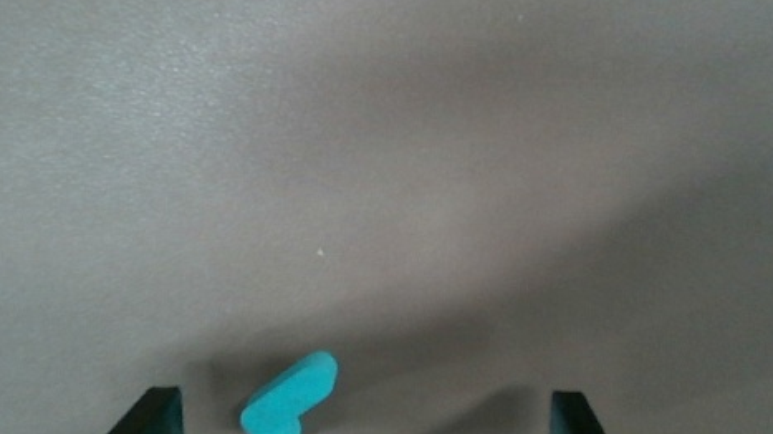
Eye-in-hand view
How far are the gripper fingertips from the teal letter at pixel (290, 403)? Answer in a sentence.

Distance from the claw tips to the teal letter at pixel (290, 403) is estimated at 0.9 inches.

